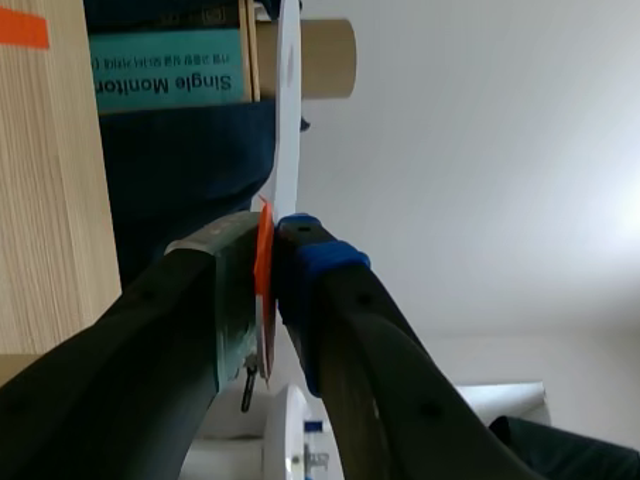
the spot at pixel 78,141 to the spot at pixel 481,335 dist (m): 2.36
closer: the spot at pixel 305,277 or the spot at pixel 543,228: spot at pixel 305,277
depth reading for the spot at pixel 325,175 (m): 1.43
the spot at pixel 531,362 depth from viewpoint (m): 2.50
depth of the spot at pixel 78,141 (m): 0.39
the spot at pixel 481,335 distance from viewpoint (m): 2.51
camera range to the spot at pixel 498,274 (m): 1.96
real distance the spot at pixel 305,277 to the spot at pixel 543,228 (m): 1.71
